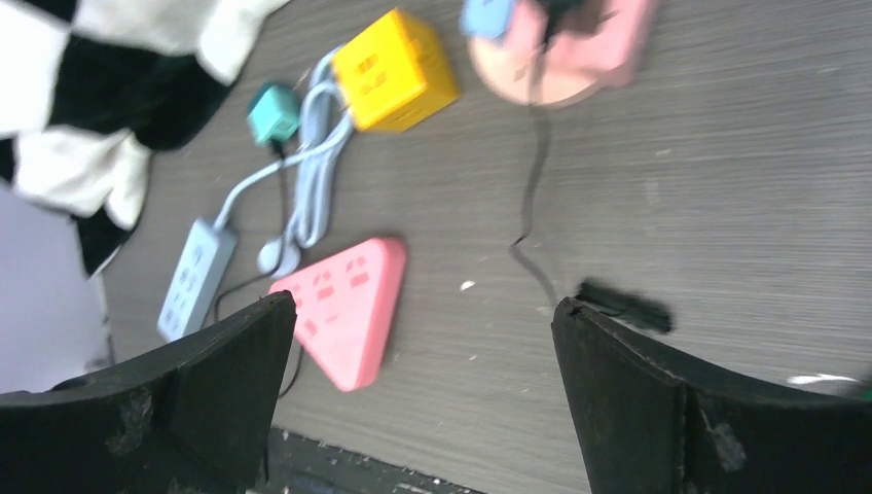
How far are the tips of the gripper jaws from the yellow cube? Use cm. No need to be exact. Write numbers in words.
twenty centimetres
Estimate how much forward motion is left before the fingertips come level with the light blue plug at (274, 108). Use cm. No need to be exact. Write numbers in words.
twenty-six centimetres
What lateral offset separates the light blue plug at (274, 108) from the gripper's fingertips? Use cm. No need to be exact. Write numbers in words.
left: thirteen centimetres
